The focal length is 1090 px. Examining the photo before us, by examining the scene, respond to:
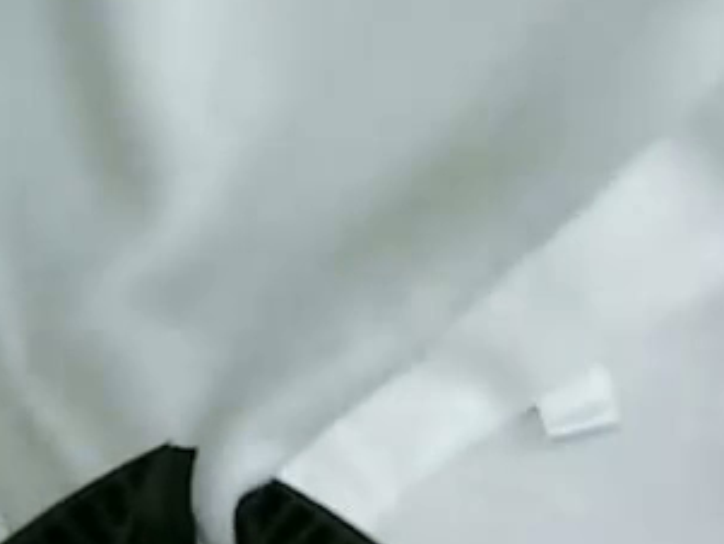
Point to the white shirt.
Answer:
(402,68)

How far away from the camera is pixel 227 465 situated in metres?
0.136

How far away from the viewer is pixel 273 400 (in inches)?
5.52

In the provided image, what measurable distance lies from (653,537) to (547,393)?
4.2 centimetres

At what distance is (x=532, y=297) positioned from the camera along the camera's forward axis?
0.622ft

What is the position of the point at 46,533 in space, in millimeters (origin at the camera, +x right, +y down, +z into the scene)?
(-33, 27, 111)

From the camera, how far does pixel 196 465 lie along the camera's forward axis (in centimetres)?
13.6

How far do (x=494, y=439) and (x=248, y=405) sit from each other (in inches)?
3.22

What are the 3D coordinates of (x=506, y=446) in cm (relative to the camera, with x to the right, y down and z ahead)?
(2.7, 3.3, 21.1)

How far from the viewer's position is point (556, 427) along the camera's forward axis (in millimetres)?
209

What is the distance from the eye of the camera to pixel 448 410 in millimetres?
195

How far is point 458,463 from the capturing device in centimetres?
21.1

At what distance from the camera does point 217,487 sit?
0.134 m
